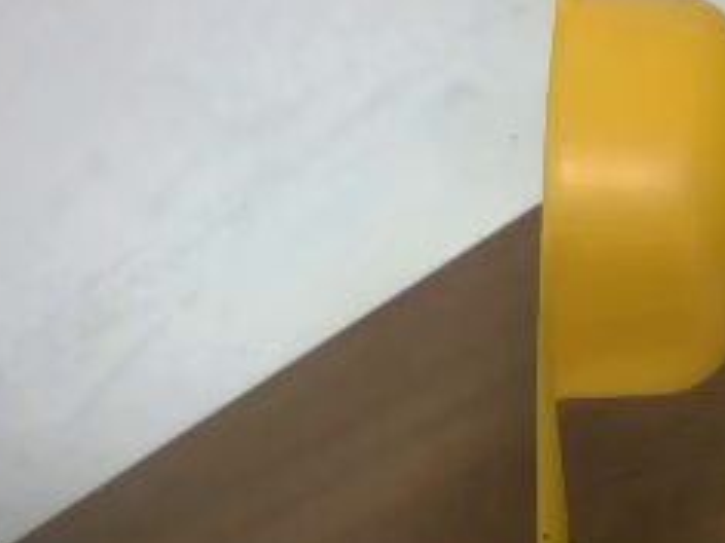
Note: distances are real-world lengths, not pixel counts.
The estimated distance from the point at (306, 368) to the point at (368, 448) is 11.0 centimetres.
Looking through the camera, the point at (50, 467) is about 84.6 centimetres away.
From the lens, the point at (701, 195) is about 10.3 centimetres away.
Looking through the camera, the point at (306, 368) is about 72.4 centimetres away.
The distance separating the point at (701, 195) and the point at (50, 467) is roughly 80.8 centimetres.
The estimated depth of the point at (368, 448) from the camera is 63.2 centimetres.
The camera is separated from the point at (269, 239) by 64.1 centimetres.
